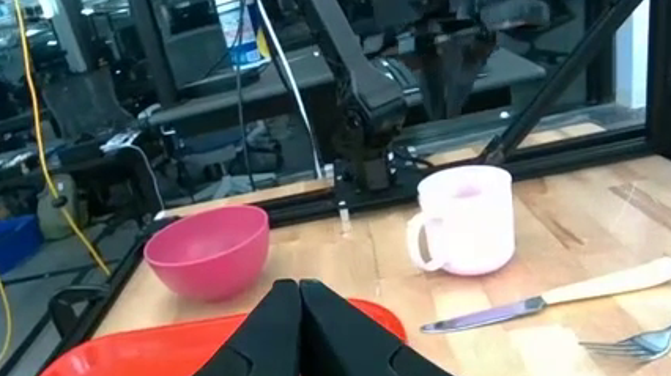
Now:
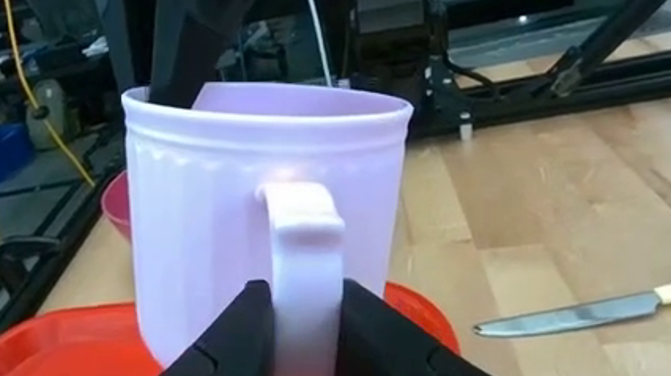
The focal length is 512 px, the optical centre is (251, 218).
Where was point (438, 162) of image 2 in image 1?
[400, 223]
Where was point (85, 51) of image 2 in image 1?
[103, 147]
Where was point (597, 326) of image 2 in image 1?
[504, 321]
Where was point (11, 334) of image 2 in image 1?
[74, 351]
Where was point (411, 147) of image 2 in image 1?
[381, 212]
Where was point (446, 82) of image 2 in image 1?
[408, 164]
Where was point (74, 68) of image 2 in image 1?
[89, 163]
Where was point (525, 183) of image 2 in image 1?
hidden
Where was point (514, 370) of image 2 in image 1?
[447, 352]
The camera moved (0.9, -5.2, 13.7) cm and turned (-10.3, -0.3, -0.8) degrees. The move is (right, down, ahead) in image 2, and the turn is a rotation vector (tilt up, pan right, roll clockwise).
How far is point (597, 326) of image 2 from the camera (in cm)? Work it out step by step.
Same point in image 1: (504, 321)
Lens distortion: small
Without the rotation = (504, 321) rotated by (10.3, 0.3, 0.8) degrees = (501, 231)
Shift in x = 501 - 597 = -96 px
Pixels from centre = 501 - 251 = 250 px
Depth = (focal length · move right - pixels from centre · move ahead) / shift = (512 · 0.9 - 250 · 13.7) / (-96) = (460.8 - 3425) / (-96) = -2964.2 / (-96) = 30.9 cm
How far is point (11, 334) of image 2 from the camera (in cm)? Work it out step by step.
Same point in image 1: (74, 351)
Lens distortion: small
Without the rotation = (74, 351) rotated by (10.3, 0.3, 0.8) degrees = (81, 254)
Shift in y = 254 - 334 = -80 px
Pixels from centre = 254 - 218 = 36 px
Depth = (focal length · move down - pixels from centre · move ahead) / shift = (512 · (-5.2) - 36 · 13.7) / (-80) = (-2662.4 - 493.2) / (-80) = -3155.6 / (-80) = 39.4 cm
